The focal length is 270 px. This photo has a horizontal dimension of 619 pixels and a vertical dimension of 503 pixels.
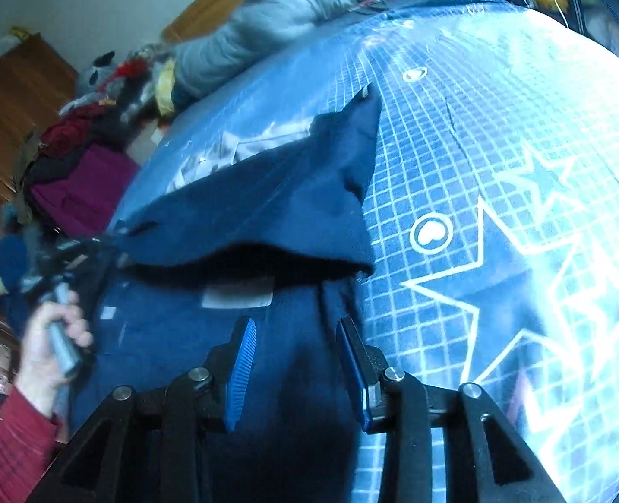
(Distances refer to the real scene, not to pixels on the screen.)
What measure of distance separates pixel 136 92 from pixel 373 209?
62.94 inches

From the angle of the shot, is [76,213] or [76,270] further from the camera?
[76,213]

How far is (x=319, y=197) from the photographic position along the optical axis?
18.0 cm

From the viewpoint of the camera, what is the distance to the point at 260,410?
0.454ft

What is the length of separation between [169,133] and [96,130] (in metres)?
0.444

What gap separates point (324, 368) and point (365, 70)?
14.77 inches

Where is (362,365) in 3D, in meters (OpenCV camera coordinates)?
(0.017, 0.037, 0.079)

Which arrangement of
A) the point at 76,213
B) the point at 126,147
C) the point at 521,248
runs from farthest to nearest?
the point at 126,147, the point at 76,213, the point at 521,248

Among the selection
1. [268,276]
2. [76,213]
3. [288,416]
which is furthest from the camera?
[76,213]

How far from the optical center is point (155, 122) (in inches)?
46.16

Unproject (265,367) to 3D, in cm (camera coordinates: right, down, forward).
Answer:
(-2.7, 7.3, 15.4)

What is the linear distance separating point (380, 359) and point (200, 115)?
928 mm

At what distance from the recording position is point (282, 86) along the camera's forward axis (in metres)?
0.450

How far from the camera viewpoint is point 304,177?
0.630 feet

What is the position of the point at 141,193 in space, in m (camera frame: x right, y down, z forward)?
(-0.439, -0.157, 0.590)

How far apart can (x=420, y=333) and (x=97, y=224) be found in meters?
1.308

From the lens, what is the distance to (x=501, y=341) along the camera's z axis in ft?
0.305

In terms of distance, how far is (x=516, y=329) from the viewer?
0.299ft

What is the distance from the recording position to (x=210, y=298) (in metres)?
0.223

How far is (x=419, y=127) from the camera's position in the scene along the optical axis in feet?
0.637

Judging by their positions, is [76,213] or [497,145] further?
[76,213]

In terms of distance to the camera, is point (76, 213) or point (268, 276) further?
point (76, 213)

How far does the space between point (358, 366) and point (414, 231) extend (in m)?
0.097
